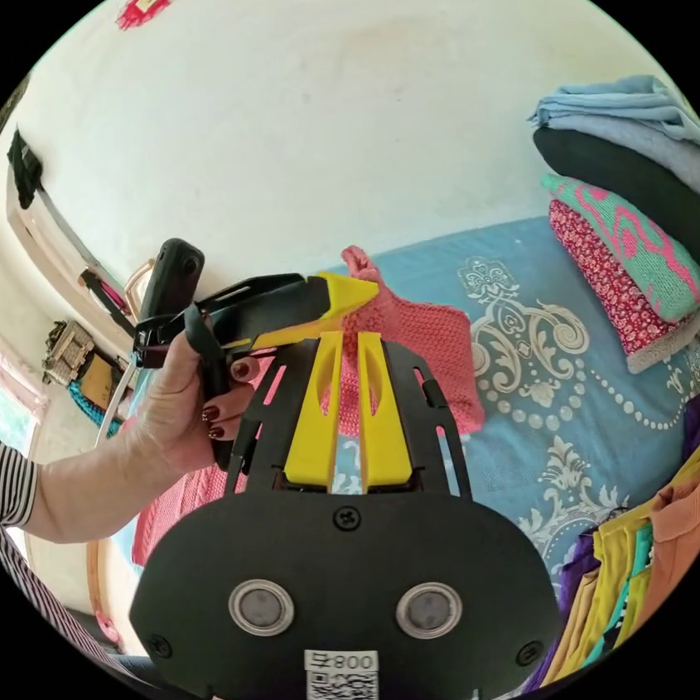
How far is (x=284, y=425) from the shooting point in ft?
0.240

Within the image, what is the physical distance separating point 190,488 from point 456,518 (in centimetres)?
50.4

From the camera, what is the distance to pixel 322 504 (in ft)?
0.160

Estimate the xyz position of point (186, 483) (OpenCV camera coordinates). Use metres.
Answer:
(-0.324, 0.269, 0.354)

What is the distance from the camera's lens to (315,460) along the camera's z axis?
0.212 feet

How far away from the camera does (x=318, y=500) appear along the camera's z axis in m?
0.049

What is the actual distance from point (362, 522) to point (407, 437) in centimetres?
3.2

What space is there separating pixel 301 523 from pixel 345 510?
11 mm

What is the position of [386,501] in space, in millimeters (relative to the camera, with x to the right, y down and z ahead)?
(9, 37, 50)

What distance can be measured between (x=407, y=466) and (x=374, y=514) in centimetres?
2.0

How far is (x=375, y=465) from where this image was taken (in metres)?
0.064

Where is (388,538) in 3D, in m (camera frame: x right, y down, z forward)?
(0.009, 0.042, 0.042)

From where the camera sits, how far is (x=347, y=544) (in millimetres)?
41

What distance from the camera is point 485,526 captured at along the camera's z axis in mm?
42

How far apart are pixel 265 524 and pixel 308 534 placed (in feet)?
0.034

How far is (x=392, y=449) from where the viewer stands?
6.8 centimetres

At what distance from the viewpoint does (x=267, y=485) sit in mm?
57

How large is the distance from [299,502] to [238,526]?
16 millimetres
